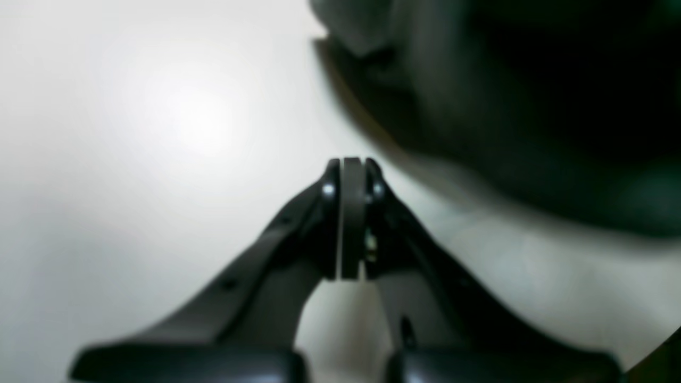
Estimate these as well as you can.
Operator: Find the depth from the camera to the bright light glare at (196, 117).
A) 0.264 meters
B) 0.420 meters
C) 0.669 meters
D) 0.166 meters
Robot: D
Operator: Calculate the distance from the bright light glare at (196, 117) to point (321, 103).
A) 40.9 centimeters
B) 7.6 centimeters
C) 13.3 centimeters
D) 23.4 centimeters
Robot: B
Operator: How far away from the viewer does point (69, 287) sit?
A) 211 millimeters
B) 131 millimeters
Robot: B
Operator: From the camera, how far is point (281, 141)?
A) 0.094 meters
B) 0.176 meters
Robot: B
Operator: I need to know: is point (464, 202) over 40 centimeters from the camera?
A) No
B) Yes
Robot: A
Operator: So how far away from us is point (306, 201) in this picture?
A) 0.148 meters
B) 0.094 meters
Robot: B
